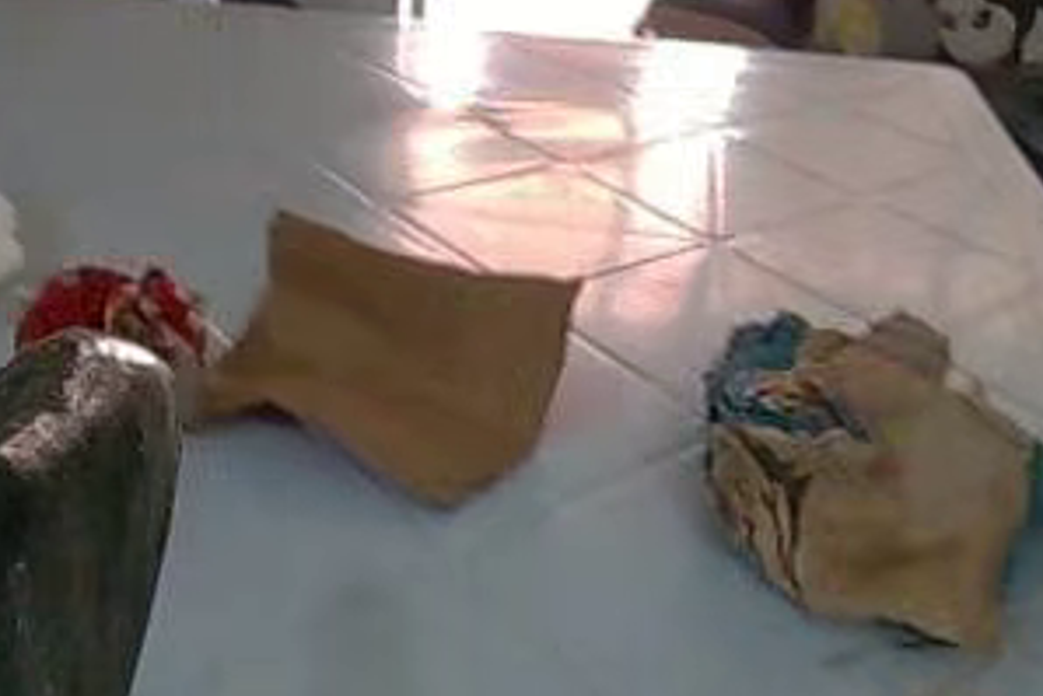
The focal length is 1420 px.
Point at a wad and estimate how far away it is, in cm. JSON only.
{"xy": [883, 470], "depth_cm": 33.9}
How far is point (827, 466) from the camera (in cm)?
34.3
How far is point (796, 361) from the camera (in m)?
0.392
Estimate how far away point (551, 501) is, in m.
0.372
